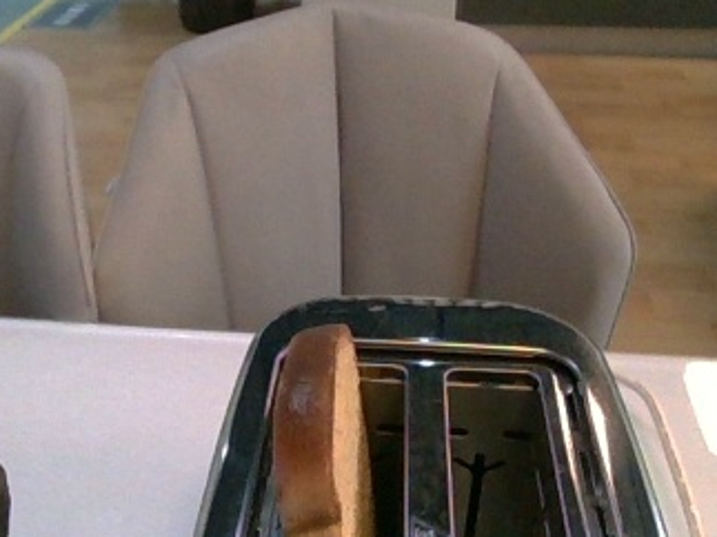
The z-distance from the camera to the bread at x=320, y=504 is 0.251 metres.
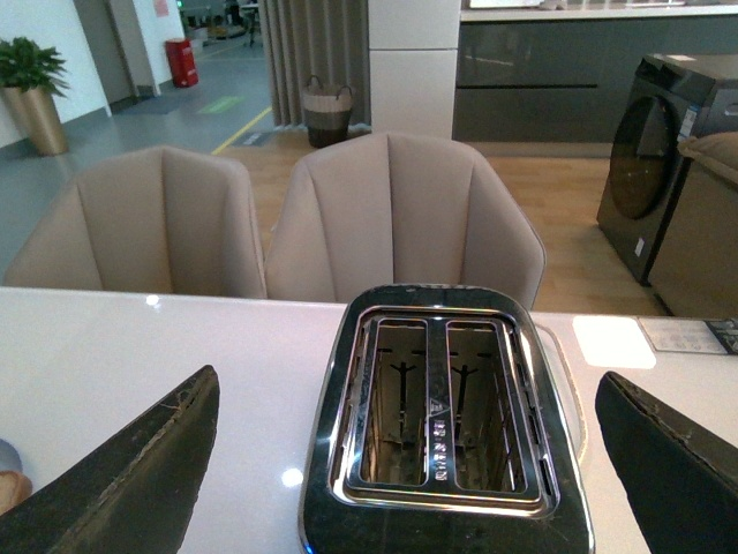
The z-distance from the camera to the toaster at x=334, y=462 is 0.257 metres.
